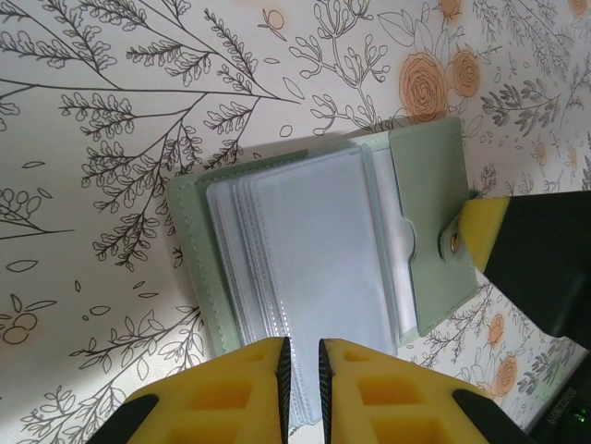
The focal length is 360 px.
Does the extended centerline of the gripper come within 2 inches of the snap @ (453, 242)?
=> no
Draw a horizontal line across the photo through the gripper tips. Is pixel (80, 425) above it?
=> no
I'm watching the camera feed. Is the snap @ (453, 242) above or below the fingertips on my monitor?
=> above
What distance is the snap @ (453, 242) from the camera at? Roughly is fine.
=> 8 inches
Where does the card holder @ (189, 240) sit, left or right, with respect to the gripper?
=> left
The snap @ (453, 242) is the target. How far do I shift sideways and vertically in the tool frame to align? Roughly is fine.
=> 3 inches to the right / 1 inch down
